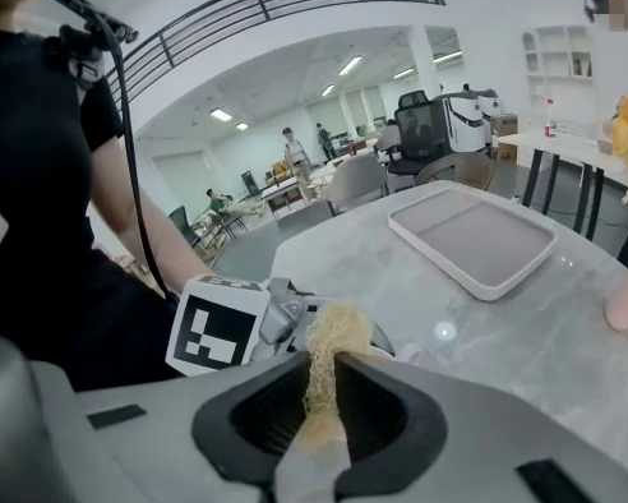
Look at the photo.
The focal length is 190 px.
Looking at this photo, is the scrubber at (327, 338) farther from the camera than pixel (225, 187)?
no
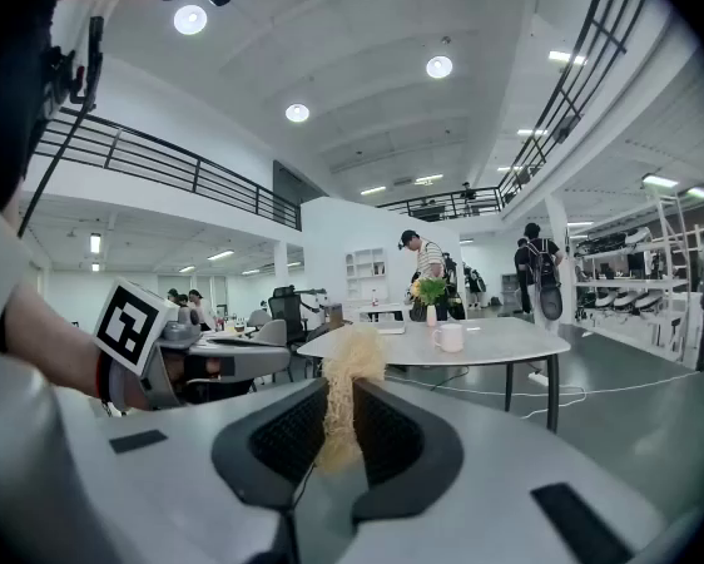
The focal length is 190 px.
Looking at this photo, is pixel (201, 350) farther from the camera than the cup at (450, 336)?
no
